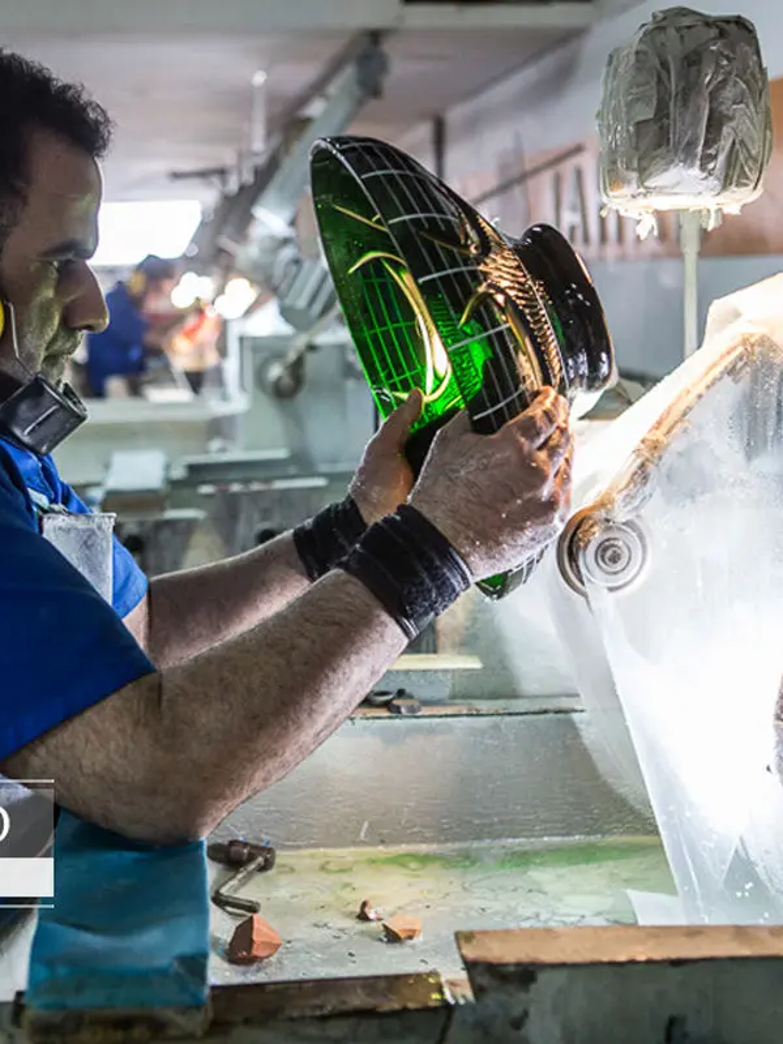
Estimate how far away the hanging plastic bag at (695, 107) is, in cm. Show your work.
Endpoints: (710, 14), (710, 228)
Actual size ≈ 26.2 cm
Apparent size = 228 − 14 = 214 px
Focal length ≈ 1270 px
Depth = focal length × actual size / apparent size = 1270 × 26.2 / 214 = 155.5 cm
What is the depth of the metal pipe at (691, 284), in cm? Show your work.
Endpoints: (690, 210), (690, 354)
Actual size ≈ 23.5 cm
Apparent size = 354 − 210 = 144 px
Depth = focal length × actual size / apparent size = 1270 × 23.5 / 144 = 207.3 cm
